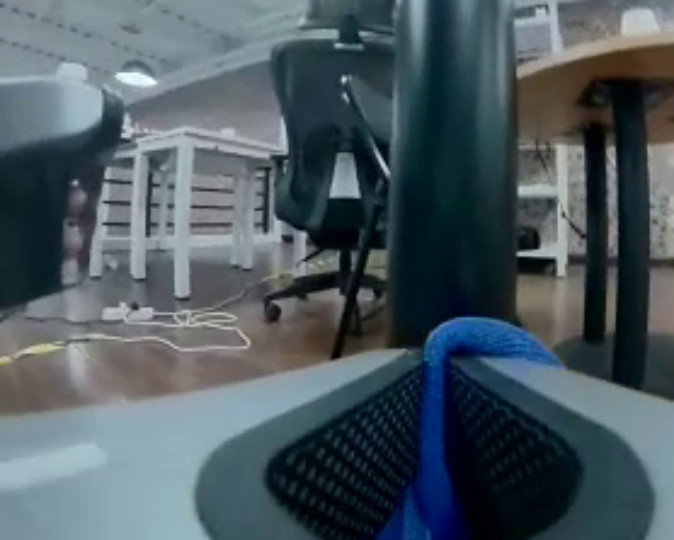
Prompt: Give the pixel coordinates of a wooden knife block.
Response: No wooden knife block in this image

